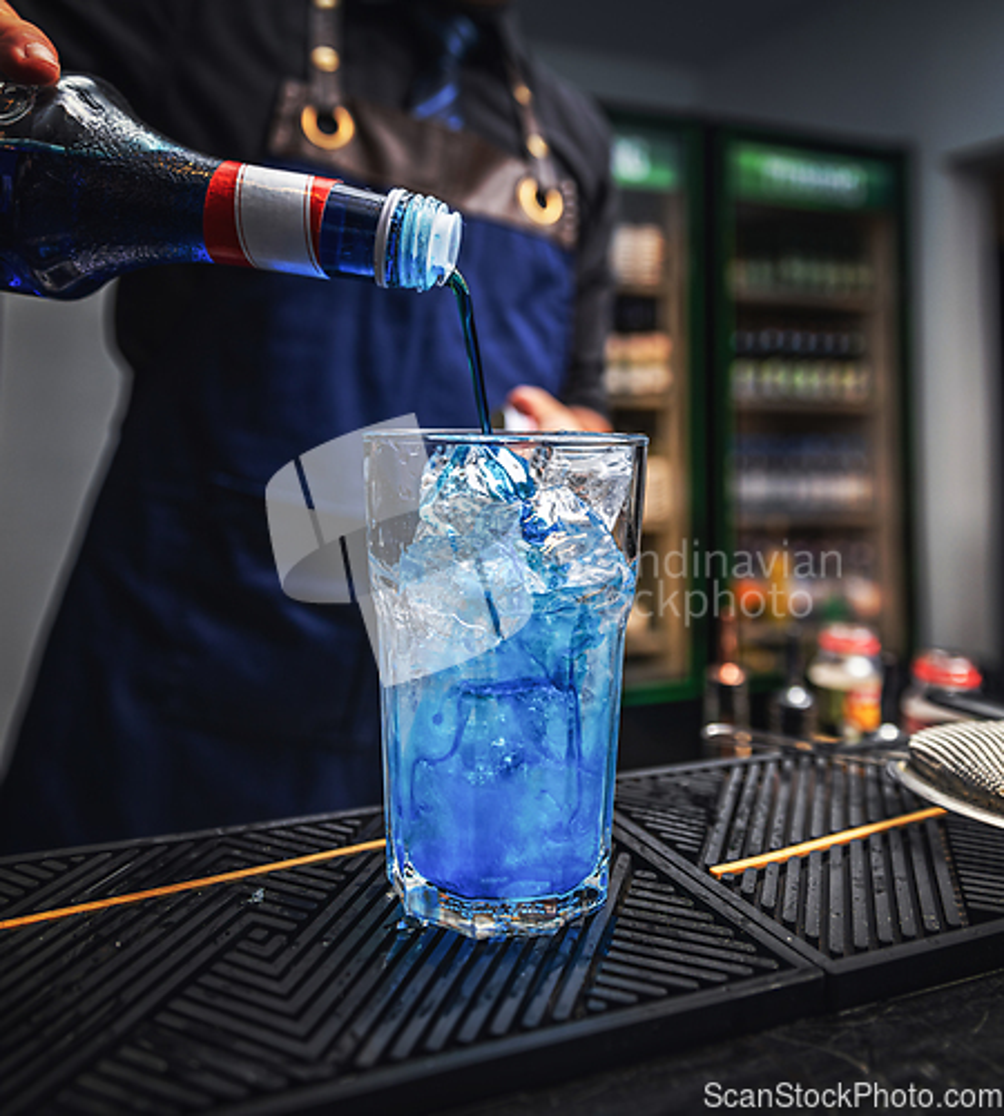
Tell me the distance from the camera to the blue cocktail. In cm, please.
44.3
Tell me the distance from the camera to the red bottle cap in background at [947, 670]. In cm, please.
79.8
Tell me the distance from the camera to point [242, 954]. In cm, please.
43.2
Tell me the distance from the camera to point [81, 253]. In cm, please.
49.8
